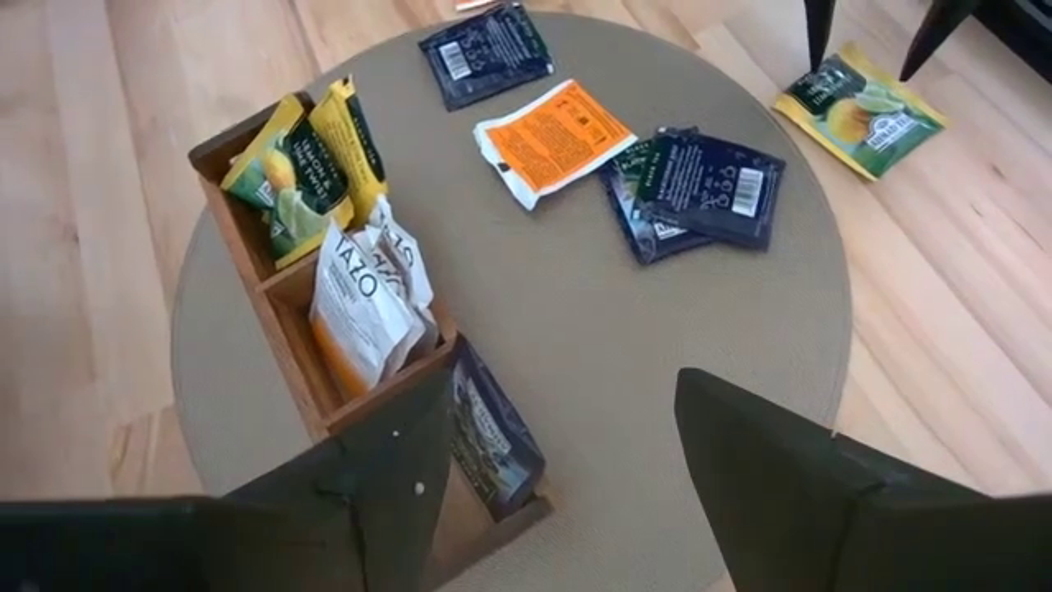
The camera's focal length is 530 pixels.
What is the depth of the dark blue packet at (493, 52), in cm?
35.2
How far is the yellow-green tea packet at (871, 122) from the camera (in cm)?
30.5
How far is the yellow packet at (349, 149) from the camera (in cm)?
27.1
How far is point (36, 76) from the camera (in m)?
0.394
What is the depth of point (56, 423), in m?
0.294
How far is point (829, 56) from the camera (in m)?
0.327
